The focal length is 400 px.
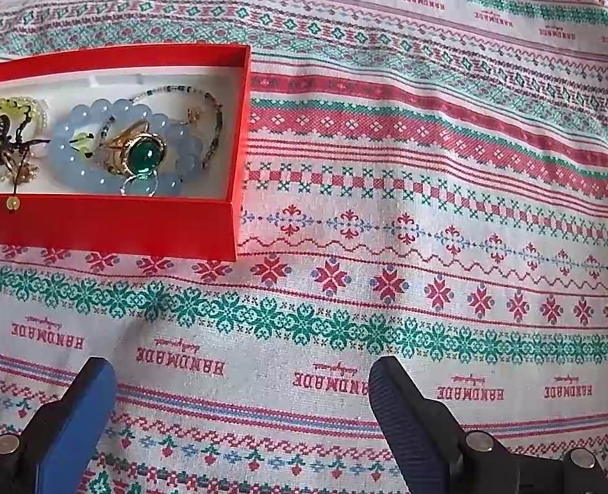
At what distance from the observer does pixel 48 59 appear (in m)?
0.168

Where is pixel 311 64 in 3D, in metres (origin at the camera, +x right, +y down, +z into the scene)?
(0.008, -0.120, 0.240)

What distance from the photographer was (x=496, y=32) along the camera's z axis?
29.2 cm

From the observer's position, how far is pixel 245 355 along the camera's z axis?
0.555ft

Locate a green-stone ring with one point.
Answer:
(143, 155)

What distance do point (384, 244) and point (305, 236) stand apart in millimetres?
41

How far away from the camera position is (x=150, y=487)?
0.454 ft

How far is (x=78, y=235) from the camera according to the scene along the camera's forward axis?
0.167m

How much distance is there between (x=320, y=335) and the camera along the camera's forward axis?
0.180 meters

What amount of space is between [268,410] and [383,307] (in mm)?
72

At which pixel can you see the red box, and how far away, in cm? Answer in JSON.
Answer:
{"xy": [91, 224], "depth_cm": 15.6}

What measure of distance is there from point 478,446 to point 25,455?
0.094 metres

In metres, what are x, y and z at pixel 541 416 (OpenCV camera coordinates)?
(0.136, 0.091, 0.175)

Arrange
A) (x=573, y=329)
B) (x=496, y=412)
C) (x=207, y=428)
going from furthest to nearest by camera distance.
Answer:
(x=573, y=329)
(x=496, y=412)
(x=207, y=428)

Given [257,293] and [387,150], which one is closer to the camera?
[257,293]

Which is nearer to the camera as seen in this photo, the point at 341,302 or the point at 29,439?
the point at 29,439

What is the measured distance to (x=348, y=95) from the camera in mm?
235

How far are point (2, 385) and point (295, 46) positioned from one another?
0.896ft

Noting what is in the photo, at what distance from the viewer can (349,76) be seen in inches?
9.45
